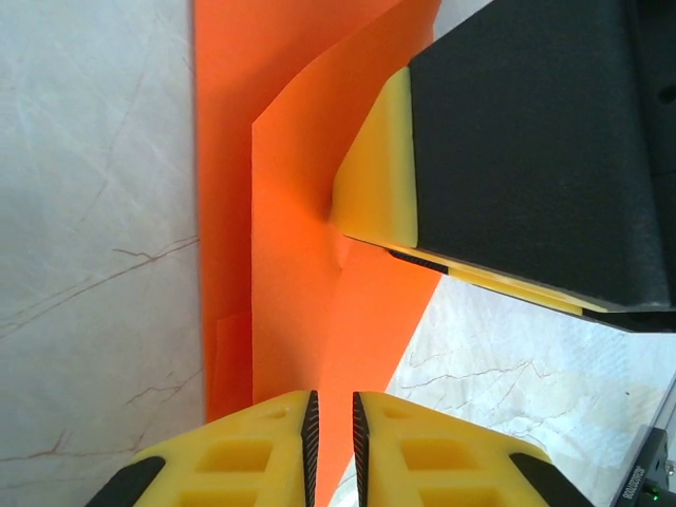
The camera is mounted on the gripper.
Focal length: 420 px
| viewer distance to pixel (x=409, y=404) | 81 millimeters |
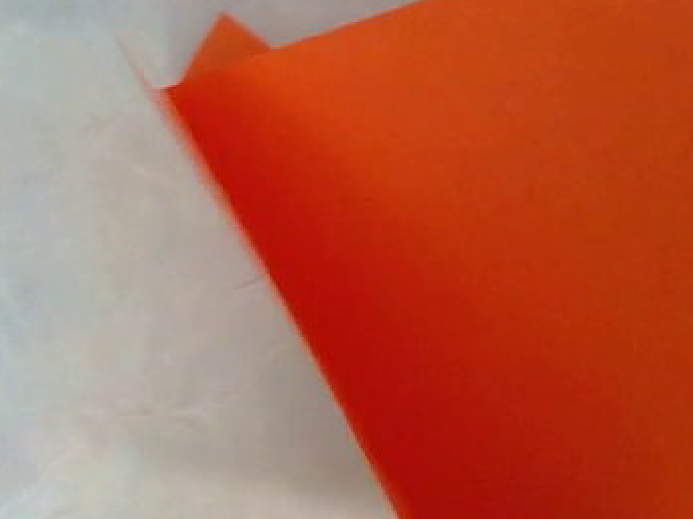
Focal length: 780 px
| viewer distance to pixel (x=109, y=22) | 126 millimeters |
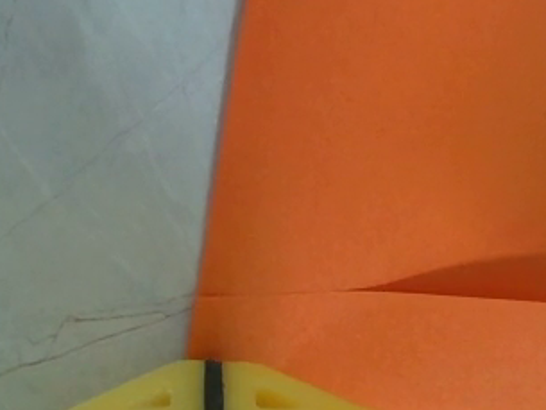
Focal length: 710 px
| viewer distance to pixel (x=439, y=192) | 104 millimeters |
